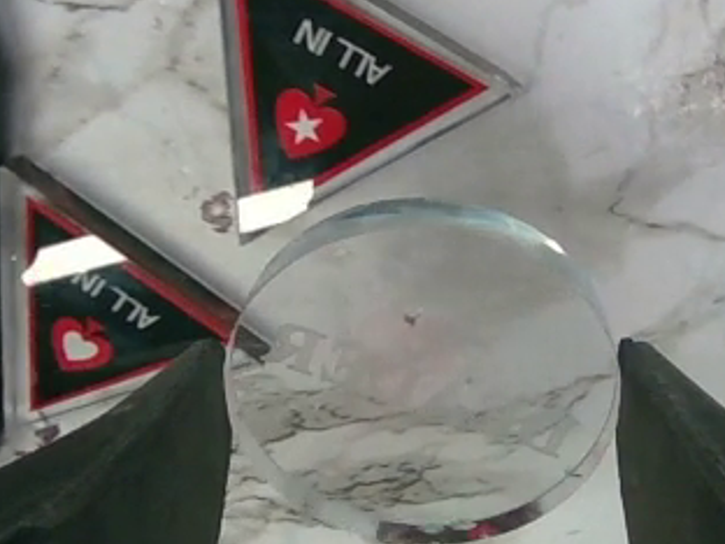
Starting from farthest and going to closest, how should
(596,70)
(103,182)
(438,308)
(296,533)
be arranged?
1. (296,533)
2. (103,182)
3. (596,70)
4. (438,308)

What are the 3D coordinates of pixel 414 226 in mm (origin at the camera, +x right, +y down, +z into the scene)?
(9, -7, 147)

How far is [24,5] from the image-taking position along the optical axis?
19.8cm

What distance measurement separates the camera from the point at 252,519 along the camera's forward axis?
0.814ft

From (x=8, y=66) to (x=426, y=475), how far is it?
4.93 inches

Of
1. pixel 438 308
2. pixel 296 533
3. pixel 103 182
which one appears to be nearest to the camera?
pixel 438 308

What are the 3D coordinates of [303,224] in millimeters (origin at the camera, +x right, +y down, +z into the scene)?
(-13, -11, 209)

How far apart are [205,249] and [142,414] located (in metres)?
0.104

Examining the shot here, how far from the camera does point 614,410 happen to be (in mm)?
160

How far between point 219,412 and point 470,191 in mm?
88

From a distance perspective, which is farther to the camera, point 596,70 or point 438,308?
point 596,70

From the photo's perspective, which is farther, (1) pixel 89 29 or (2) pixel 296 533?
(2) pixel 296 533

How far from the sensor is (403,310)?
0.153 meters

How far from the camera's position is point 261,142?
7.77 inches

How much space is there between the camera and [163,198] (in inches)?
8.37

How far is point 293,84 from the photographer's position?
0.627 feet

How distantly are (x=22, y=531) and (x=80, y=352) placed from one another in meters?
0.148

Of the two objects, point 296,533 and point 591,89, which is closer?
point 591,89

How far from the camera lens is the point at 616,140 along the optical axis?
19.3cm

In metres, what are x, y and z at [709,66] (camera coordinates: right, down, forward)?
(0.073, -0.043, 0.184)

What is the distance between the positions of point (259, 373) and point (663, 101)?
0.103m

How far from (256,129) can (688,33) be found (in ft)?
0.305

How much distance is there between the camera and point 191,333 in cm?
21.8
